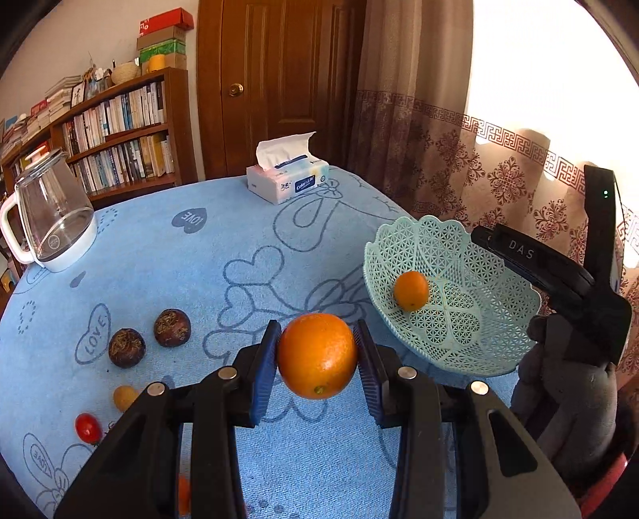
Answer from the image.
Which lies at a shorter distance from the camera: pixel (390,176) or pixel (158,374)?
pixel (158,374)

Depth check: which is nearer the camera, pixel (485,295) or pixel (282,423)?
pixel (282,423)

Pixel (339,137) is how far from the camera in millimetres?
1197

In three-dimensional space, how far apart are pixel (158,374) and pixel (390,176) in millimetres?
961

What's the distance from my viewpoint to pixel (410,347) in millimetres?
161

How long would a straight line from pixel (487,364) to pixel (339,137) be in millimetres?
1282

